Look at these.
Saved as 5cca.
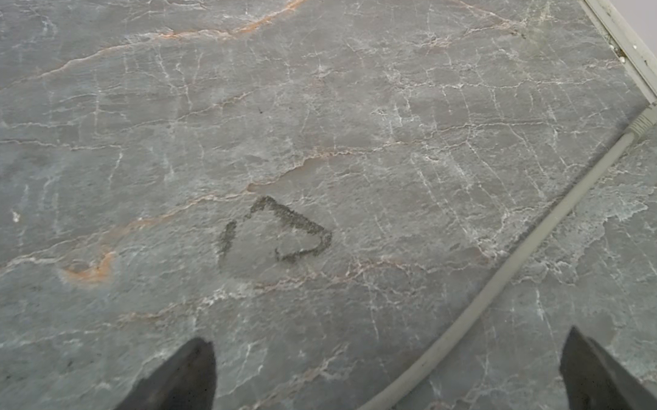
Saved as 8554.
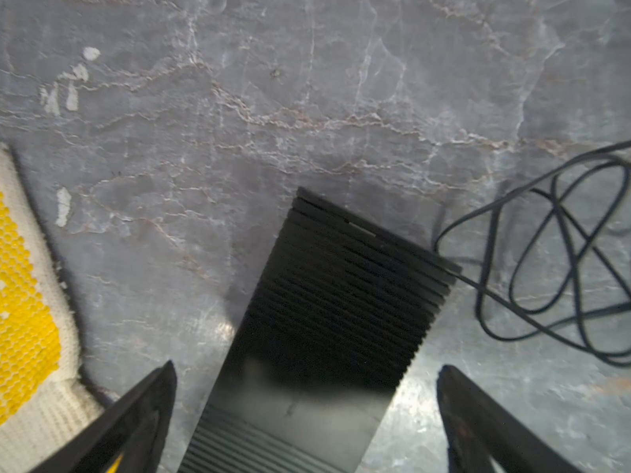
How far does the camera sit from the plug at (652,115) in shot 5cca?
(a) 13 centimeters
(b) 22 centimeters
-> (b)
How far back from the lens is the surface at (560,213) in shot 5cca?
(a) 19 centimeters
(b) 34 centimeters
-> (a)
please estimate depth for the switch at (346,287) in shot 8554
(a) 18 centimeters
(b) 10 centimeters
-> (b)
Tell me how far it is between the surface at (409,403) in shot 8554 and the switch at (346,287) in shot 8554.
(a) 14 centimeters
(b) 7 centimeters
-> (b)
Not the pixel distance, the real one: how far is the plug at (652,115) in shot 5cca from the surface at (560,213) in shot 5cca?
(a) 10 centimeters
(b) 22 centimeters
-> (a)
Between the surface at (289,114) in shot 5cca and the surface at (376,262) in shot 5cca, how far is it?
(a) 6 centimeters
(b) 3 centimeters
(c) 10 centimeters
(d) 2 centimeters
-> (c)
